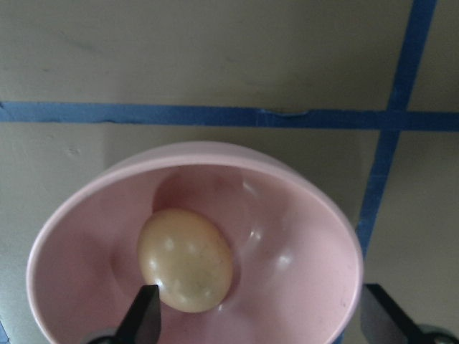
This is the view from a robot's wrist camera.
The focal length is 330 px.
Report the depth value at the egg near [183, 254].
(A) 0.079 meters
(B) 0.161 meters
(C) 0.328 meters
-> (B) 0.161 meters
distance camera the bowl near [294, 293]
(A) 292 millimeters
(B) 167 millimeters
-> (B) 167 millimeters
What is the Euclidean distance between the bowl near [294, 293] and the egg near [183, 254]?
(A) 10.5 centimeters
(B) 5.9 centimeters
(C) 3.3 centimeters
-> (B) 5.9 centimeters
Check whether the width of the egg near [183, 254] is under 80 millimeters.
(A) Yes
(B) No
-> (A) Yes
